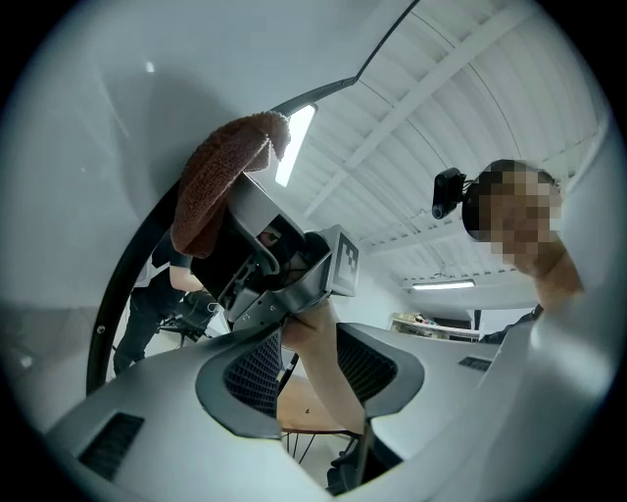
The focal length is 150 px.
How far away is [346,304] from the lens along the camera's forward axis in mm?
2476

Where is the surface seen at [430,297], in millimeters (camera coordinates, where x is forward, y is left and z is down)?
(2863, -2892, 1227)

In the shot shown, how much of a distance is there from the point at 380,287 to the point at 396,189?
2.158m

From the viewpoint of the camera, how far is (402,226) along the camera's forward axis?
2026 mm

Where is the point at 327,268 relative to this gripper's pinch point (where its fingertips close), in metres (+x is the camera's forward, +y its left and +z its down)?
(0.021, -0.008, -0.034)

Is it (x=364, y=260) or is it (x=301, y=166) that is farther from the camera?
(x=364, y=260)

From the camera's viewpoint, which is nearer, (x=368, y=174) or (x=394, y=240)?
(x=368, y=174)

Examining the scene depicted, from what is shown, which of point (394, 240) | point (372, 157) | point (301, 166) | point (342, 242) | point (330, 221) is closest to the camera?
point (342, 242)

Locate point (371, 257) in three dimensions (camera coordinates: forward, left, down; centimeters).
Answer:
(298.8, -131.4, 23.2)

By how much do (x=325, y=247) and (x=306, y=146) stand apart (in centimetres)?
195.4

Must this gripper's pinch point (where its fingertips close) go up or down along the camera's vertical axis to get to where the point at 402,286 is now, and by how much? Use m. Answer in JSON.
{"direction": "down", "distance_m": 0.968}

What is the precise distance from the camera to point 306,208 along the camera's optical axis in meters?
2.756

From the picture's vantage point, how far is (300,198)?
2660 millimetres

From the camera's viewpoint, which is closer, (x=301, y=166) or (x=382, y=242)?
(x=301, y=166)

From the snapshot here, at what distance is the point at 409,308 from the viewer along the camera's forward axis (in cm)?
336.2

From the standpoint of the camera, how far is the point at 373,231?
2.478 metres

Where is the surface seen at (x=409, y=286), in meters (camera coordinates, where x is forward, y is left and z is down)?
(3.195, -2.486, 1.003)

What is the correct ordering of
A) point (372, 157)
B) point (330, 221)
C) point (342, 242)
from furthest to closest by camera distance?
point (330, 221) > point (372, 157) > point (342, 242)

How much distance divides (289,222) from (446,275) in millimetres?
3587

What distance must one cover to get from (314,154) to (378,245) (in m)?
1.987

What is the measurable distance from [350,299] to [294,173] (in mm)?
2337

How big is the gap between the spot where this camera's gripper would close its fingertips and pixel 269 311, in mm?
42

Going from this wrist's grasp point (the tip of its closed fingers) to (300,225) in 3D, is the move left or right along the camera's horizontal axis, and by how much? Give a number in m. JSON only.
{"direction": "left", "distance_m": 0.179}

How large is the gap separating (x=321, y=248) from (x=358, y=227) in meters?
2.637

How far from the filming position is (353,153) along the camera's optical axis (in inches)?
57.26

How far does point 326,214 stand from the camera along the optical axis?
2693mm

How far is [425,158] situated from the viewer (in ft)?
3.553
